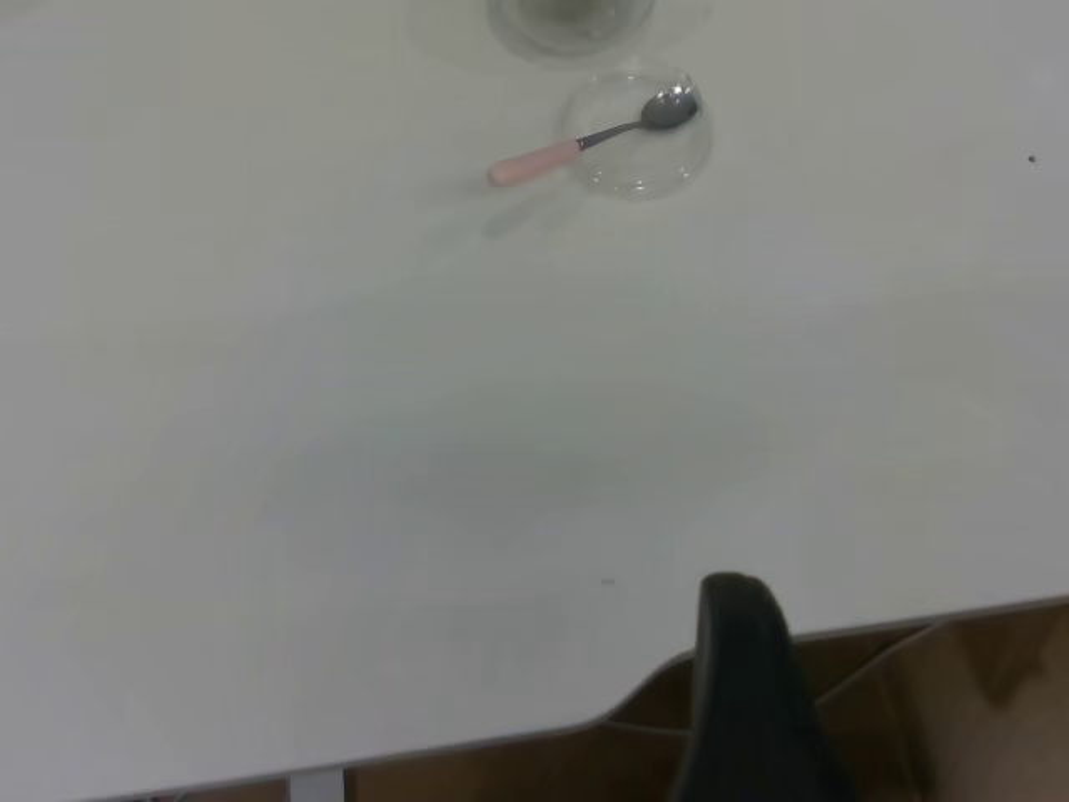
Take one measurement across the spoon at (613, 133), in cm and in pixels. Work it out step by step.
True span ≈ 12.7 cm
Endpoints: (494, 185), (695, 98)
Span in pixels = √((695 − 494)² + (185 − 98)²) = 219 px
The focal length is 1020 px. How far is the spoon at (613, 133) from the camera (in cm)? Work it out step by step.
Depth = focal length × true span ÷ span in pixels = 1020 × 12.7 ÷ 219 = 59.2 cm
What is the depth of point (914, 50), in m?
0.60
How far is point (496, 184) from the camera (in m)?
0.57
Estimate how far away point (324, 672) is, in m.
0.46
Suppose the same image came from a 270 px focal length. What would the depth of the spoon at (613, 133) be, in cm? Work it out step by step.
Depth = focal length × true span ÷ span in pixels = 270 × 12.7 ÷ 219 = 15.7 cm
